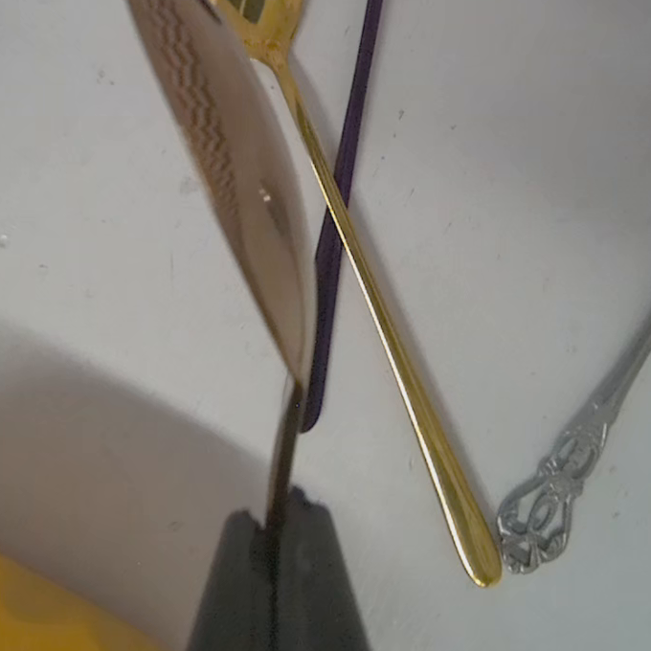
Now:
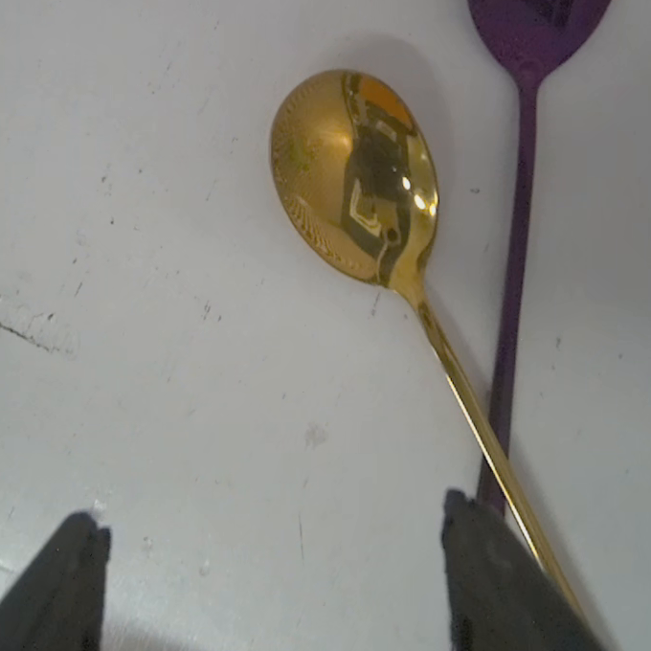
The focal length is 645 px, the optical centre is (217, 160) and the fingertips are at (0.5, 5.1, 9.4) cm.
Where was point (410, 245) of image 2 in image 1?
[269, 6]
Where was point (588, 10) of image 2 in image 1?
out of view
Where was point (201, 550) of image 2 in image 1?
[87, 277]
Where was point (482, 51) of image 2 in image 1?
out of view
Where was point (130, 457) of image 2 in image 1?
[31, 197]
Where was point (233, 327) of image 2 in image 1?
[122, 91]
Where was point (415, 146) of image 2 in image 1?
out of view
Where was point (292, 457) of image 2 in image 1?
[167, 203]
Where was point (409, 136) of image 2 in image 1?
out of view
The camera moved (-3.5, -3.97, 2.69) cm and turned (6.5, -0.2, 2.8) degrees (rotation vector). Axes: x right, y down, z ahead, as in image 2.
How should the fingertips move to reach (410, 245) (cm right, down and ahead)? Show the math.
Match in image 1: (269, 6)
Lens distortion: small, but non-square pixels can throw off triangulation
Estimated depth ≈ 16.9 cm
Right of the camera = (x - centre x) × depth / focal length = (410 - 217) × 16.9 / 645 = 5.1 cm
Down from the camera = (y - centre y) × depth / focal length = (245 - 160) × 16.9 / 645 = 2.2 cm
From the fingertips = (right, down, depth) - fingertips = (5.1, 2.2, 16.9) - (0.5, 5.1, 9.4) = (4.6, -2.9, 7.5) cm
Would closing now pinch that exact spot? no
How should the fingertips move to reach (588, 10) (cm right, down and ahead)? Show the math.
Match in image 1: out of view, so can't triangulate
Estimated depth ≈ 17.3 cm
Right of the camera ≈ 9.9 cm
Down from the camera ≈ -3.8 cm
From the fingertips = (right, down, depth) - fingertips = (9.9, -3.8, 17.3) - (0.5, 5.1, 9.4) = (9.4, -8.9, 7.9) cm
Would closing now pinch that exact spot? no
